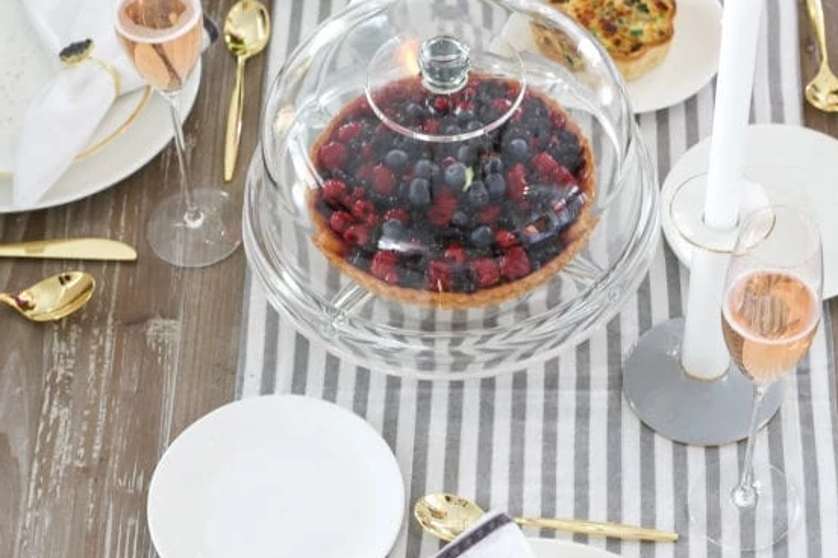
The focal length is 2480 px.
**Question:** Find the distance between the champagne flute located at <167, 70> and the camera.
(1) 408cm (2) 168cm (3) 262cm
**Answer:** 2

